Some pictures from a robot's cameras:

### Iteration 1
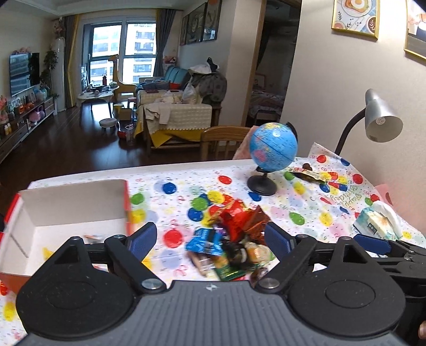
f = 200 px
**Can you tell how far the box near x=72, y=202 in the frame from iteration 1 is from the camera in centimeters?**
roughly 35.4 cm


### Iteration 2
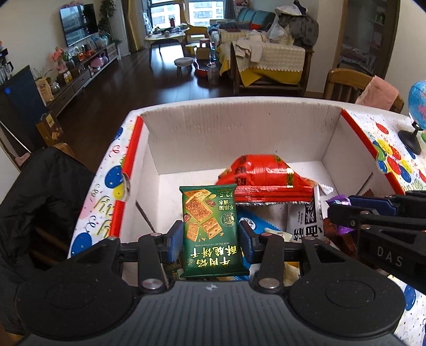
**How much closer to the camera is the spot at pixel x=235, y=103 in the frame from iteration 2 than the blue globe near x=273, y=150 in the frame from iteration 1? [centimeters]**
25.8 cm

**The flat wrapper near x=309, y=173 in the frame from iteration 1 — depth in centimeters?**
roughly 66.3 cm

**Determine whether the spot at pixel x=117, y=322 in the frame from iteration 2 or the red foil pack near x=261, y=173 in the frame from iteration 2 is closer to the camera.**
the spot at pixel x=117, y=322 in the frame from iteration 2

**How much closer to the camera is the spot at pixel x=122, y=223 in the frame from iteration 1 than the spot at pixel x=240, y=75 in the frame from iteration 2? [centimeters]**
126.1 cm

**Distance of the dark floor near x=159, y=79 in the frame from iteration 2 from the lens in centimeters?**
roughly 231.4 cm

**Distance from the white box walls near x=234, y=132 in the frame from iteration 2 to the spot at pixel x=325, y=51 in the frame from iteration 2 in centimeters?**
roughly 209.3 cm

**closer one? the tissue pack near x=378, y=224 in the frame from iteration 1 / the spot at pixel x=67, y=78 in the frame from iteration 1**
the tissue pack near x=378, y=224 in the frame from iteration 1

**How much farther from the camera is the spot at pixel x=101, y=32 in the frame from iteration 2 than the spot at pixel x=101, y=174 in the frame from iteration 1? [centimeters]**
208.7 cm

